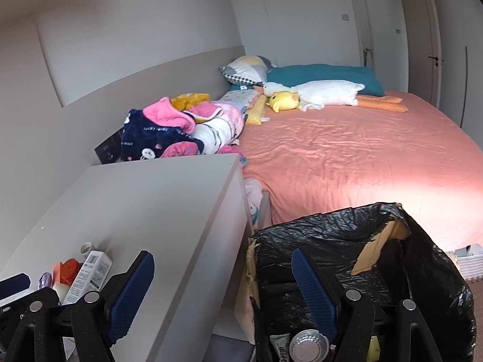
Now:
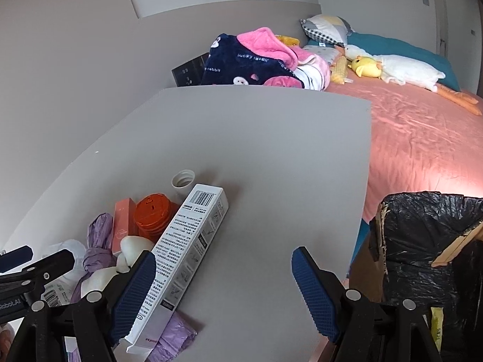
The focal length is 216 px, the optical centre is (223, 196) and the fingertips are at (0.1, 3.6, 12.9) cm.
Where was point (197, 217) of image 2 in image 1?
[89, 270]
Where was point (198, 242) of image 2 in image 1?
[91, 284]
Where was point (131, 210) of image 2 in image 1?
[60, 269]
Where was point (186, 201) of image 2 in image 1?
[85, 262]
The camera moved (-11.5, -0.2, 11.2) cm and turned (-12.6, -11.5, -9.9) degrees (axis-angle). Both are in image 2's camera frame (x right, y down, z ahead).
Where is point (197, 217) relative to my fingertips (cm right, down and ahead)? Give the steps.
Same point in image 1: (89, 270)
Lens distortion: too large to triangulate
Estimated depth ≈ 16.6 cm
Right of the camera = (x - centre x) × depth / focal length = (197 - 223) × 16.6 / 216 = -2.0 cm
Down from the camera = (y - centre y) × depth / focal length = (217 - 196) × 16.6 / 216 = 1.6 cm
Offset = (right, down, depth) - fingertips = (-2.0, 1.6, 16.6) - (0.1, 3.6, 12.9) = (-2.1, -2.0, 3.7) cm
Is that point where the fingertips would close? no
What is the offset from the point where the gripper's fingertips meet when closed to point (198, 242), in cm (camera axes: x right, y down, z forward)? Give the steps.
Same point in image 1: (91, 284)
Lens distortion: too large to triangulate
Estimated depth ≈ 16.2 cm
Right of the camera = (x - centre x) × depth / focal length = (198 - 223) × 16.2 / 216 = -1.9 cm
Down from the camera = (y - centre y) × depth / focal length = (242 - 196) × 16.2 / 216 = 3.4 cm
Offset = (right, down, depth) - fingertips = (-1.9, 3.4, 16.2) - (0.1, 3.6, 12.9) = (-2.0, -0.2, 3.3) cm
Is that point where the fingertips would close? no
